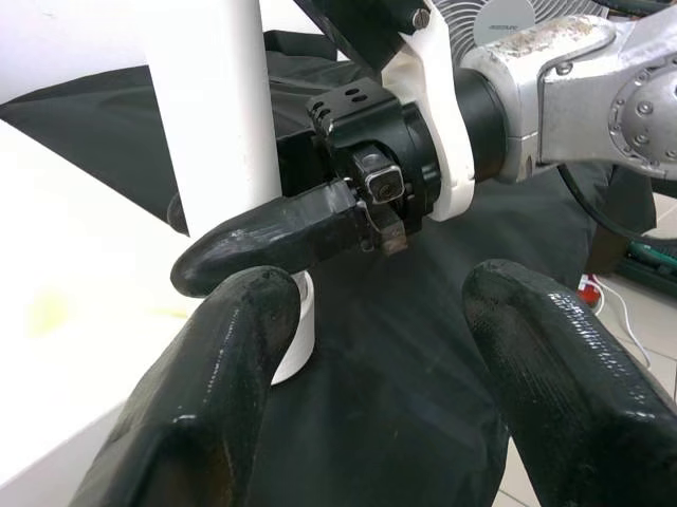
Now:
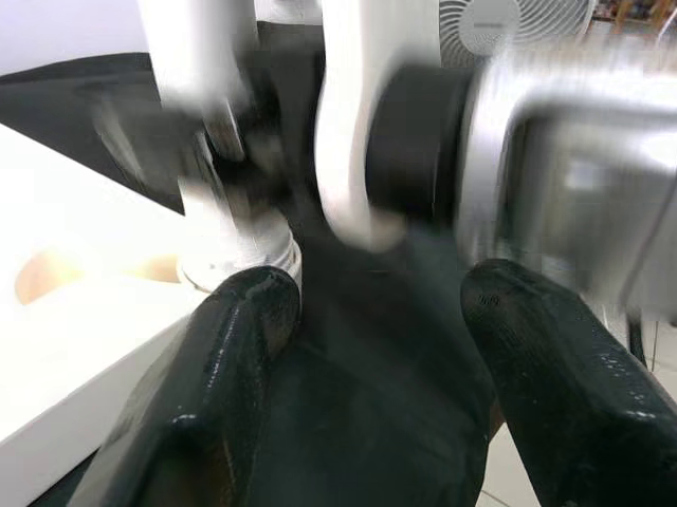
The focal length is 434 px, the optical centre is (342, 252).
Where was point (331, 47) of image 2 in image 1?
moved
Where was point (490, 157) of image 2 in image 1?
moved
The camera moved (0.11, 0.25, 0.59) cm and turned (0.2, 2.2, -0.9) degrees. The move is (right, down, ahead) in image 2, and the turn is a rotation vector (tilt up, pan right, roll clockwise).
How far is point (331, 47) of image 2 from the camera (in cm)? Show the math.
In image 1: it moved, so can't triangulate
Depth ≈ 9.5 cm
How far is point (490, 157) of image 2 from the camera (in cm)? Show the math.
In image 1: it moved, so can't triangulate
Depth ≈ 9.1 cm
